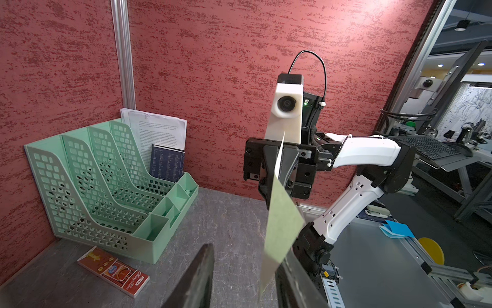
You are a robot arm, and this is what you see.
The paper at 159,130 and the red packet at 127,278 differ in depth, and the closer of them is the red packet.
